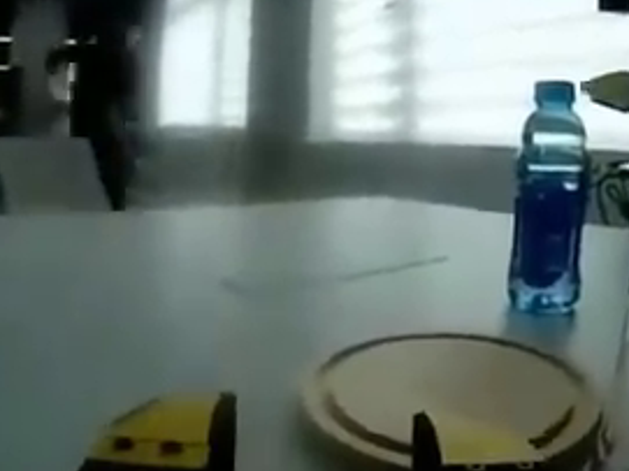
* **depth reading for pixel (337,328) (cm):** 39
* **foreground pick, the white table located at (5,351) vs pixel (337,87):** white table located at (5,351)
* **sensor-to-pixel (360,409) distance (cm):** 24
